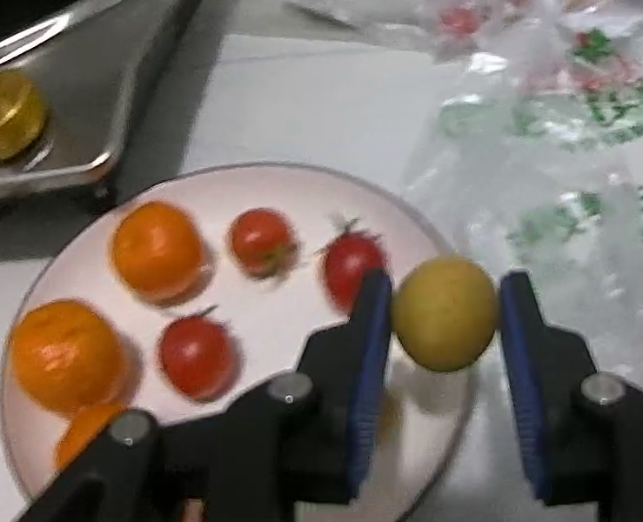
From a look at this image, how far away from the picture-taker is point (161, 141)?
321 millimetres

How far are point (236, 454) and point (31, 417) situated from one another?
141 mm

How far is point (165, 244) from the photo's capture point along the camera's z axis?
202mm

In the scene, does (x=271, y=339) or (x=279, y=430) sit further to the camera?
(x=271, y=339)

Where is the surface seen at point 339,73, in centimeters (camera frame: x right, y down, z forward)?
(1.0, -12.6, 34.7)

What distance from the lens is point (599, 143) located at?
25.1cm

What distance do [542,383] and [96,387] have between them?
14.6cm

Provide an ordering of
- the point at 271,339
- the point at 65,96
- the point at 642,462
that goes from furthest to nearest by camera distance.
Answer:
the point at 65,96 → the point at 271,339 → the point at 642,462

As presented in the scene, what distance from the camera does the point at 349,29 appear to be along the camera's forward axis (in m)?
0.38

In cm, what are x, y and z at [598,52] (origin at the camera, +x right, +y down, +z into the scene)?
(16.0, -12.0, 26.3)

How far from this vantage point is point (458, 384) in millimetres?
152

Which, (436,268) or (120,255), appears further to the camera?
(120,255)

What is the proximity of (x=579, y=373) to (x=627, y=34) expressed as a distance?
27.0 centimetres

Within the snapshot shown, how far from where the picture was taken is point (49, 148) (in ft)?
0.69

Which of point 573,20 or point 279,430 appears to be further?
point 573,20

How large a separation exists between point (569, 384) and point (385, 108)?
0.26 m

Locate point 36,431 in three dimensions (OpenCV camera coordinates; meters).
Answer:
(-0.106, 0.066, 0.169)

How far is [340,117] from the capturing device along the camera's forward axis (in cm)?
30.9

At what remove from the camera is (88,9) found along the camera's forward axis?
275mm

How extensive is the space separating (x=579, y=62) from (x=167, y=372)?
10.68 inches

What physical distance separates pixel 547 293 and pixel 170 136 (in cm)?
24.3

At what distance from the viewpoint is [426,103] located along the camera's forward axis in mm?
305

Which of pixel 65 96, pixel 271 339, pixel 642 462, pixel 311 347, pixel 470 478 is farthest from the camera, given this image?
pixel 65 96
